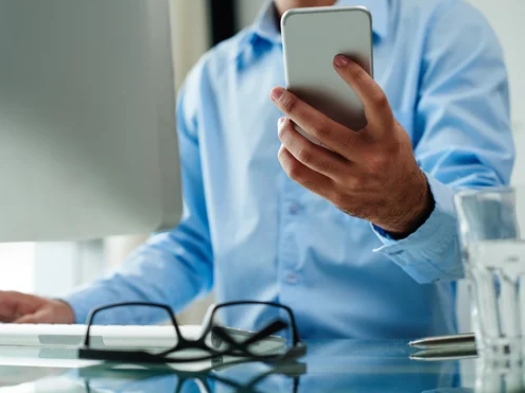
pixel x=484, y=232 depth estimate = 28.5 inches.
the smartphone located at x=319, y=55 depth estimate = 30.7 inches.
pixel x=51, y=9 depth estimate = 31.2 inches.
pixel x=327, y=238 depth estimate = 46.1 inches.
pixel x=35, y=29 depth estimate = 31.5 inches.
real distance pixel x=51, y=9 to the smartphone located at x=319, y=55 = 8.4 inches.
